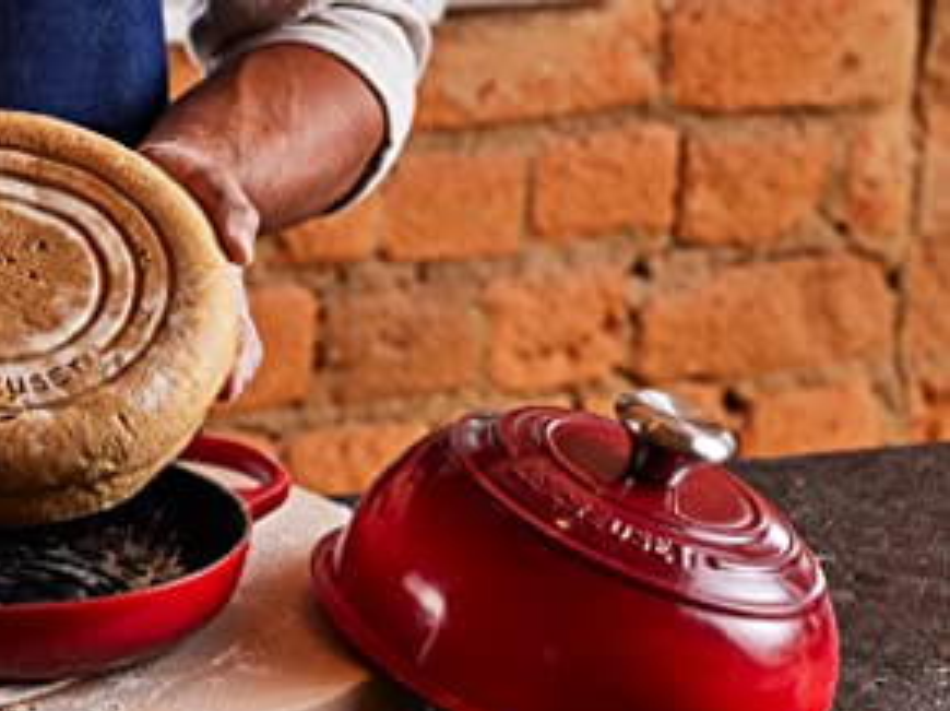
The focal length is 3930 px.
What's the range from the camera to the red brick at pixel (768, 319)?
A) 1.56 metres
B) 0.74 metres
C) 3.28 metres
C
What's the range from the camera to the red domed lid at pixel (643, 502)?
A) 0.52 metres
B) 0.95 metres
C) 1.73 metres
C
What's the range from the camera to the surface at (715, 50)?
A) 3.16 metres
B) 6.25 metres
A
What's the range from the camera to the surface at (712, 502)?
A) 3.14 metres
B) 1.76 metres
B
What's the range from the camera to the surface at (725, 234)?
A) 3.23 metres
B) 4.82 metres
A
What's the range from the camera to the surface at (4, 434)?
A) 3.34 metres
B) 1.70 metres
B
